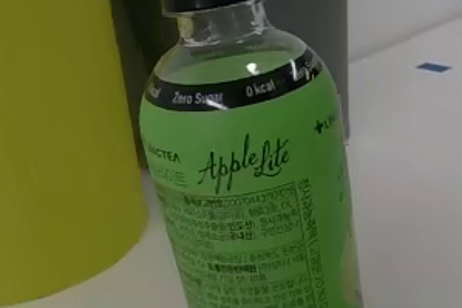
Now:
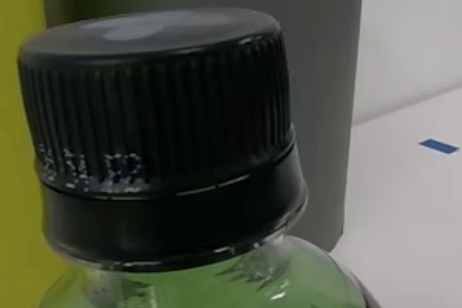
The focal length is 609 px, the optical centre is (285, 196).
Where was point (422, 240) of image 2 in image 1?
[414, 136]
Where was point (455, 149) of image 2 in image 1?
[448, 68]
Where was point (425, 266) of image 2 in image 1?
[415, 153]
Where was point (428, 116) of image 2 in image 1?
[425, 45]
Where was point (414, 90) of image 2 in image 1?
[412, 24]
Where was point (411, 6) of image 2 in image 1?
out of view
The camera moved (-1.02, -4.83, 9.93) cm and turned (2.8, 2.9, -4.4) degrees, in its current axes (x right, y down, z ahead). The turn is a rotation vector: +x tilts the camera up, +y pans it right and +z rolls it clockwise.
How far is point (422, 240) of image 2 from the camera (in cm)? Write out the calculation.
Match in image 1: (414, 136)
Lens distortion: small
With the camera's turn undone = (414, 136) rotated by (-2.8, -2.9, 4.4) degrees = (385, 175)
Parallax in y = 175 - 240 = -65 px
Pixels from centre = 175 - 196 = -21 px
Depth = (focal length * move down - pixels from centre * move ahead) / parallax = (609 * (-4.83) - (-21) * 9.93) / (-65) = (-2941.47 - (-208.53)) / (-65) = -2732.94 / (-65) = 42.0 cm
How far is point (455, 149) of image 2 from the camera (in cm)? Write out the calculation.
Match in image 1: (448, 68)
Lens distortion: small
With the camera's turn undone = (448, 68) rotated by (-2.8, -2.9, 4.4) degrees = (422, 112)
Parallax in y = 112 - 149 = -37 px
Pixels from centre = 112 - 196 = -84 px
Depth = (focal length * move down - pixels from centre * move ahead) / parallax = (609 * (-4.83) - (-84) * 9.93) / (-37) = (-2941.47 - (-834.12)) / (-37) = -2107.35 / (-37) = 57.0 cm
